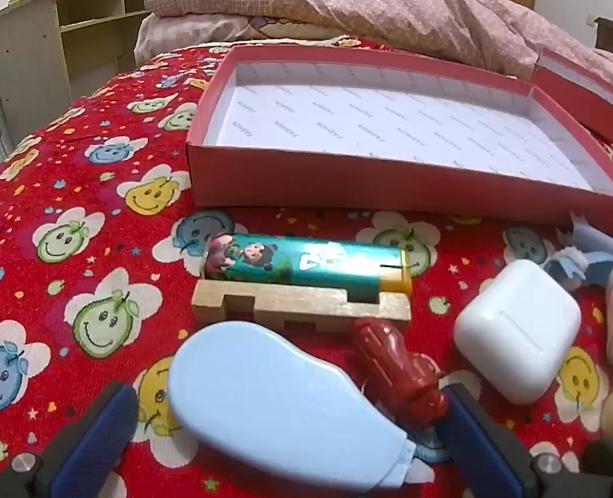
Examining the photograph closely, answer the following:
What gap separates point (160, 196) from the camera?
0.169 meters

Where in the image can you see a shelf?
(64, 40)

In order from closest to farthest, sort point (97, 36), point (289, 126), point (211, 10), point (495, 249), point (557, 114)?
point (495, 249) → point (289, 126) → point (557, 114) → point (211, 10) → point (97, 36)

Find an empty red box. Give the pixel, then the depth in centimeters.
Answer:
(299, 170), 14.7 centimeters

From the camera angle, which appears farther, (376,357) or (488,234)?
(488,234)

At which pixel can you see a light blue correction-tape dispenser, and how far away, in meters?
[281, 404], 0.092 meters

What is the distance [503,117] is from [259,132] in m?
0.224

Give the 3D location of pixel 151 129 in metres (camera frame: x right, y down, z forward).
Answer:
(-0.102, -0.082, 0.216)

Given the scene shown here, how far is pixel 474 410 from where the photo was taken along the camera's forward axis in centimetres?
8.6

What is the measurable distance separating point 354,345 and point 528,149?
23.1 centimetres

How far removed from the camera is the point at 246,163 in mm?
144

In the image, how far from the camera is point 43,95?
0.959 meters

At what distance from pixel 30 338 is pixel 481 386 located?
17.1 centimetres

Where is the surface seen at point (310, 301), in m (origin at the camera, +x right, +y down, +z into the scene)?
(0.001, 0.017, 0.120)

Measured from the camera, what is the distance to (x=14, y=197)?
16.6 centimetres

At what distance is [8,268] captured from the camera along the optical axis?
0.128m

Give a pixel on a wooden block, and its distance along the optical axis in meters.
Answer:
[299,302], 0.119 meters

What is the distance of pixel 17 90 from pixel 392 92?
138.8 centimetres

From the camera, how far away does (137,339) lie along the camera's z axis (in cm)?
11.6

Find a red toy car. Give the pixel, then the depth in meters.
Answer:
(402,372), 0.100 meters

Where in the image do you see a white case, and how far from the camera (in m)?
[516,331], 0.103 m

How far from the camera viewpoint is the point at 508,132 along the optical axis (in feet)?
0.830

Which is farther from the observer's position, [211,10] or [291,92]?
[211,10]
